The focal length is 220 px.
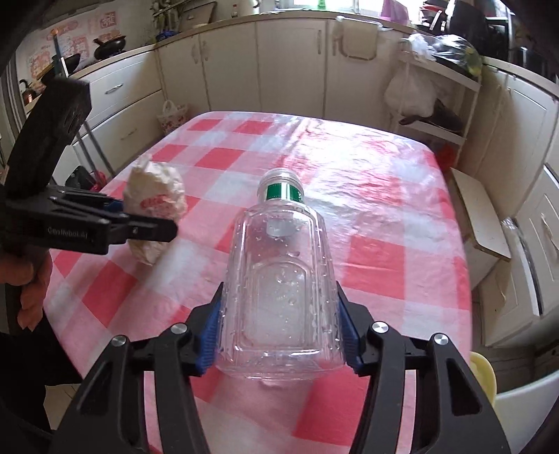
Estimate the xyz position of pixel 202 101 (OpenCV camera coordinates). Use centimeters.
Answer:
(-50.2, -86.5, 113.7)

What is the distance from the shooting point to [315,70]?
836mm

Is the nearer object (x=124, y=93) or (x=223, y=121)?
(x=223, y=121)

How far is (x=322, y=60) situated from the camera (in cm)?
78.1

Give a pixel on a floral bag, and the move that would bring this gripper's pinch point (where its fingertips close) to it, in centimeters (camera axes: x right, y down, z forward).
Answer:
(170, 116), offset (-68.5, -78.0, 94.3)

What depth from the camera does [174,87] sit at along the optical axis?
1073mm

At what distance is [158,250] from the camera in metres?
0.164

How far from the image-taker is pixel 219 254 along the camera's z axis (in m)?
0.178

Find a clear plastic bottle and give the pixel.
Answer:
(279,272)

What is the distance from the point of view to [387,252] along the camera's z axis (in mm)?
172

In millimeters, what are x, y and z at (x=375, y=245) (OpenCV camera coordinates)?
(84, 10, 178)

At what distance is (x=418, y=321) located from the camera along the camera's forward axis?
0.128 metres

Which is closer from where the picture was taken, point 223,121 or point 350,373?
point 350,373

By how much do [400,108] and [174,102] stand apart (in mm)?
1397

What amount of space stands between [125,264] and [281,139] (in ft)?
0.904

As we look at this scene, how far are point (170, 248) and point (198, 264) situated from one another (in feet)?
0.124

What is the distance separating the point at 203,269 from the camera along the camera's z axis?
6.65 inches

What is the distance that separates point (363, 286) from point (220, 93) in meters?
1.358

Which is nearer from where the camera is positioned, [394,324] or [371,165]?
[394,324]
